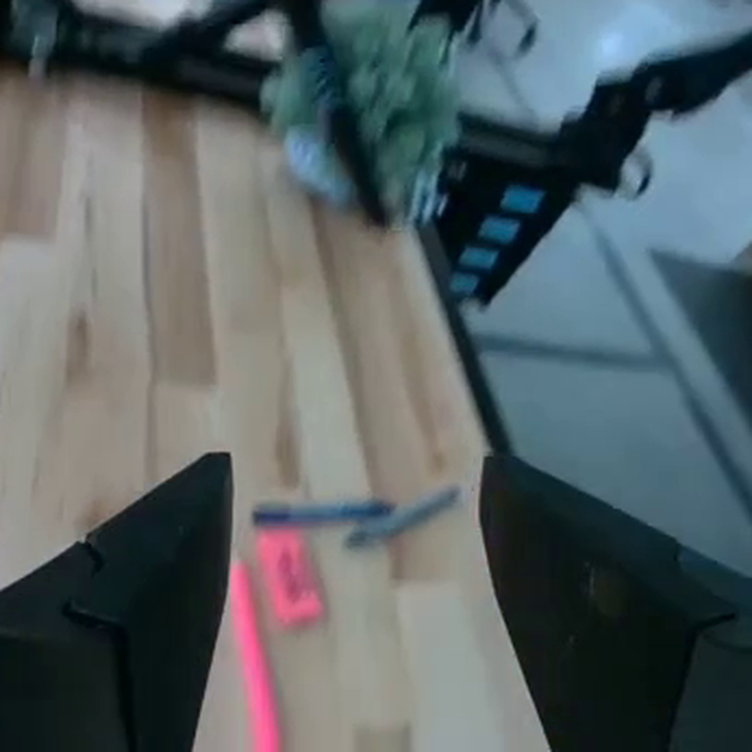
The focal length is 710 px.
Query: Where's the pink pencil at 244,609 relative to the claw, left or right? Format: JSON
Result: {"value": "left"}
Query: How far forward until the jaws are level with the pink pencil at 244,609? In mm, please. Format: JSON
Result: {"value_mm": 192}
